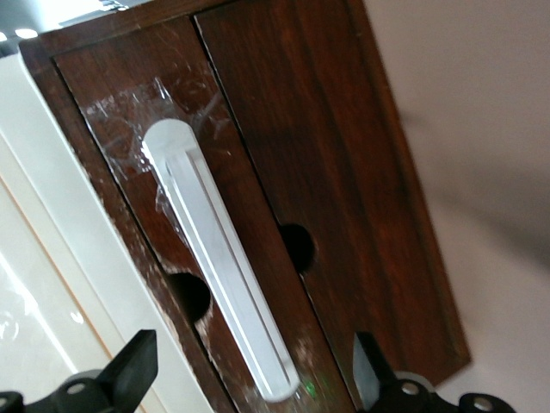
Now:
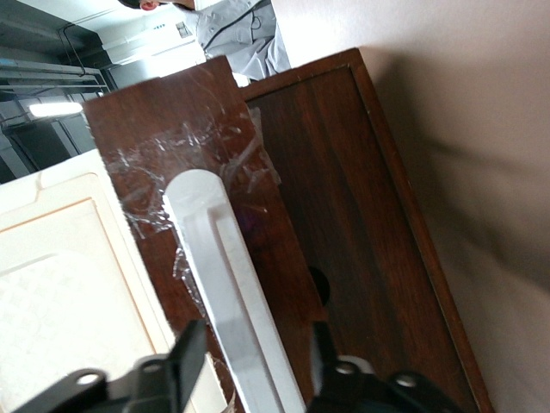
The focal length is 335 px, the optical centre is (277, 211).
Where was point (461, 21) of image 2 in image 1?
out of view
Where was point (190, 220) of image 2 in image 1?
[173, 161]
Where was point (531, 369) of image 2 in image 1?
[538, 312]
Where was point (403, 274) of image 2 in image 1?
[393, 226]
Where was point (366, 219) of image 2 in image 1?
[356, 166]
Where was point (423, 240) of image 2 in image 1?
[413, 188]
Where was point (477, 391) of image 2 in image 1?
[458, 338]
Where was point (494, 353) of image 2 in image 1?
[487, 300]
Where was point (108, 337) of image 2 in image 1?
[32, 341]
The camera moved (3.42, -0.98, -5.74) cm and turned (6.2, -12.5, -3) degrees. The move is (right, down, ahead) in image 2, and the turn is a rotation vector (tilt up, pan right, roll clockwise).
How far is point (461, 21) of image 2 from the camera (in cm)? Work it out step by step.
Same point in image 1: out of view, so can't triangulate
Estimated depth: about 16.4 cm
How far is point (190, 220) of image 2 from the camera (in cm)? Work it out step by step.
Same point in image 1: (173, 161)
Lens distortion: small
With the camera's turn undone = (173, 161) rotated by (-6.2, 12.5, 3) degrees = (252, 196)
Disparity in x = 252 - 190 = 62 px
Pixels from centre = 252 - 277 = -25 px
Depth = (focal length * move right - pixels from centre * move ahead) / disparity = (335 * 3.42 - (-25) * (-5.74)) / 62 = (1145.7 - 143.5) / 62 = 1002.2 / 62 = 16.2 cm
